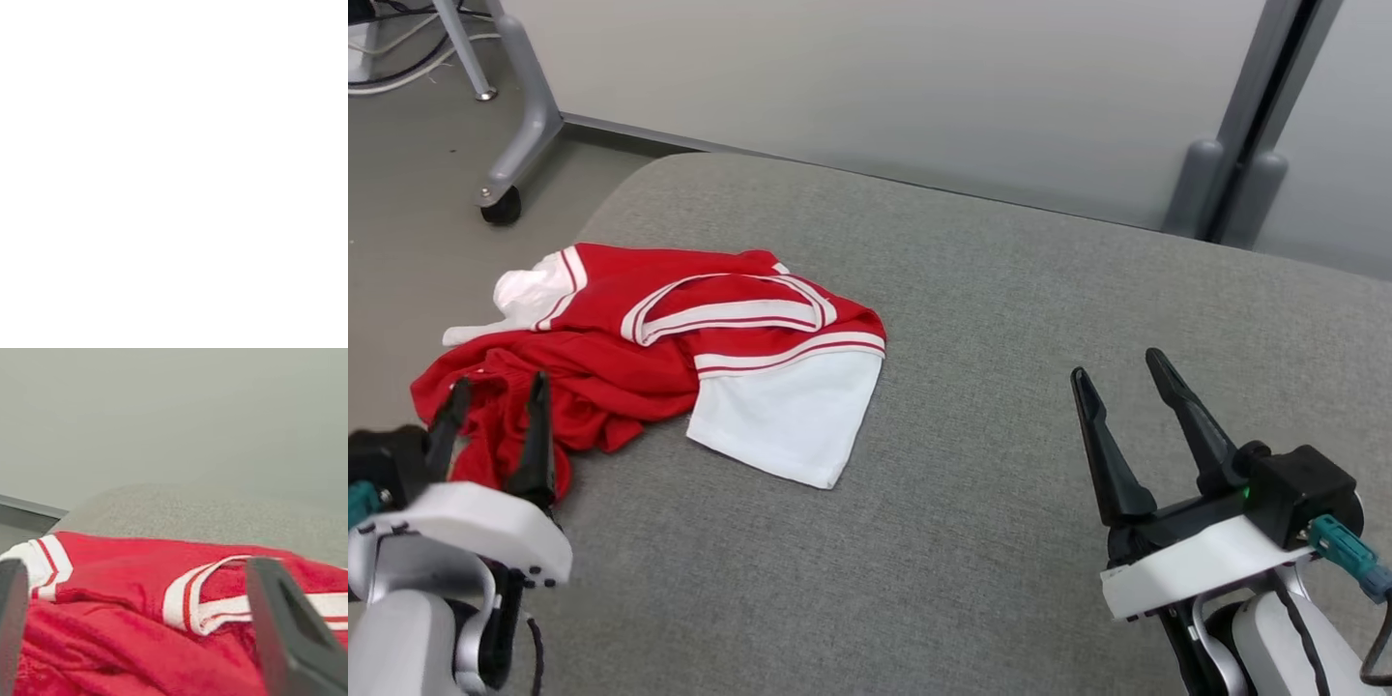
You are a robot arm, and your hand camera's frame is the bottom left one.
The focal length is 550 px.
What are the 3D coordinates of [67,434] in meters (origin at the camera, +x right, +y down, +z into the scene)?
(-0.175, -0.144, 0.911)

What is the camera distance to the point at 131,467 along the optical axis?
2.970 ft

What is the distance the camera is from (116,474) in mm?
919

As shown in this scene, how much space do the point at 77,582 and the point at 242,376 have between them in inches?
22.16

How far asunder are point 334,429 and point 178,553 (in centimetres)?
48.2

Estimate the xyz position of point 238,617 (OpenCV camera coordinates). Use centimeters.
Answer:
(3.2, 4.7, 27.2)

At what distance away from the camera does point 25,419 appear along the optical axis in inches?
36.30

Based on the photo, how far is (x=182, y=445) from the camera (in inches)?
33.73

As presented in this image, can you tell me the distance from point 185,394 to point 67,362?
191mm

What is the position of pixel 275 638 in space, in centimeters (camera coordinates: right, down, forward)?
(1.6, 1.8, 8.7)

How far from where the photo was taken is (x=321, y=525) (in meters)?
0.45

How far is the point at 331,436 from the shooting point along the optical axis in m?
0.78

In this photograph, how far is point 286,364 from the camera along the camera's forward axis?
0.74 meters

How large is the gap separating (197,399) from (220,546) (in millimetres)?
473

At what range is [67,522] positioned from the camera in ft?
1.56

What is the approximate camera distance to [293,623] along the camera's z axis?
0.09 m
